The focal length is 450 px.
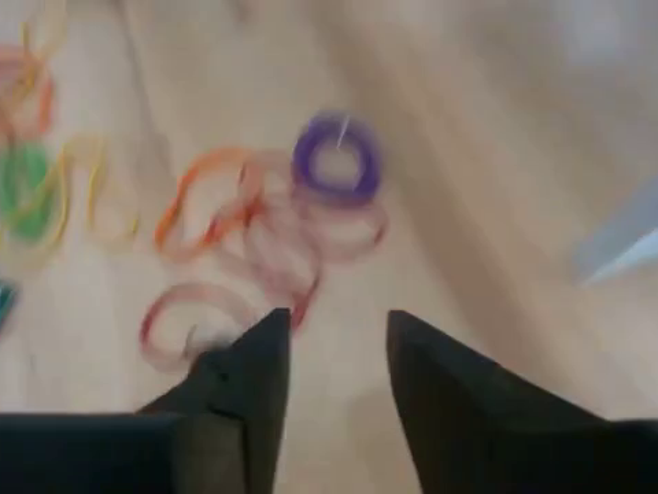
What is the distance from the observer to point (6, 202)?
0.24 m

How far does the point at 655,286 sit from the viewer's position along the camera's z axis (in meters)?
0.22

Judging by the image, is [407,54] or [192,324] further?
[407,54]

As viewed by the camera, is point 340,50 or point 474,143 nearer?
point 474,143

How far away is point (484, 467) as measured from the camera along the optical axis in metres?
0.06

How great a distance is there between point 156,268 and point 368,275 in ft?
0.35

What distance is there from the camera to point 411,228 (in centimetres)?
23.1

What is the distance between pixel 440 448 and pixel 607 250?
0.16 metres

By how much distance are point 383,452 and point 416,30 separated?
0.25m

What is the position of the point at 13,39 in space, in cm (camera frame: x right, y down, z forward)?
(-21.9, -14.4, 29.4)

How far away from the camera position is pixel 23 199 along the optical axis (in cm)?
24.0

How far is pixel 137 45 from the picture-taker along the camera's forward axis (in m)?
0.29

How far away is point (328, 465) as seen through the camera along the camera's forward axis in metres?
0.18

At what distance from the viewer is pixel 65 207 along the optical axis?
23.8cm

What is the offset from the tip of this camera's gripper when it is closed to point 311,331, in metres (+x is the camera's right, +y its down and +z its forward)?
(-0.013, 0.021, 0.100)

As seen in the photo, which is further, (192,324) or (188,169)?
(188,169)

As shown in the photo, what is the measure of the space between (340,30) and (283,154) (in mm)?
103

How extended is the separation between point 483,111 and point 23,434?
0.891 ft

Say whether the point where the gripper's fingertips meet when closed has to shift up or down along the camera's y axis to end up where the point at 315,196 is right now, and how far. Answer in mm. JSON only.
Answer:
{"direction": "up", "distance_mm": 46}

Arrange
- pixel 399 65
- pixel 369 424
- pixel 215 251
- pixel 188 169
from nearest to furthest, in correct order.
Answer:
1. pixel 369 424
2. pixel 215 251
3. pixel 188 169
4. pixel 399 65

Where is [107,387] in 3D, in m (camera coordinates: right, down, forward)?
(-0.102, 0.065, 0.199)

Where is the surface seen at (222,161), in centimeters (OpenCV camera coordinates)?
(-6.0, -4.9, 24.9)

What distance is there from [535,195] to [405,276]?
0.276 feet

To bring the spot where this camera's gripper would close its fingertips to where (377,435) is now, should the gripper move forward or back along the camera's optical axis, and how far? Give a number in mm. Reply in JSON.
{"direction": "forward", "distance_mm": 81}

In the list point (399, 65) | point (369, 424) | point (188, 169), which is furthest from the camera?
point (399, 65)

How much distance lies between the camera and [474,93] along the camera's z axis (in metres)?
0.27

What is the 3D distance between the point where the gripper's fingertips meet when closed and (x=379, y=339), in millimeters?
102
